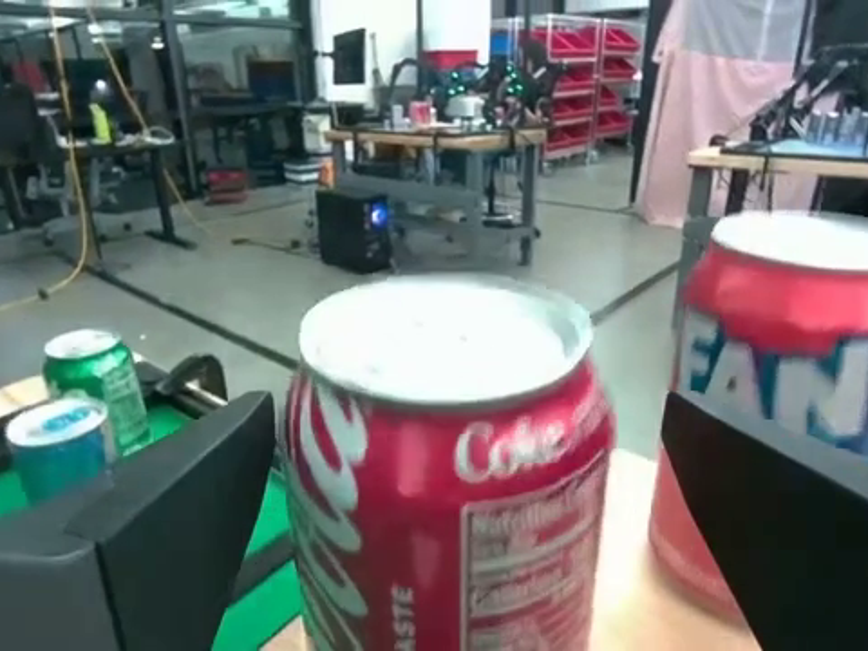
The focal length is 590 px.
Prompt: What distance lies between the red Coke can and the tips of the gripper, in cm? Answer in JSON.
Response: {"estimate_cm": 2.2}

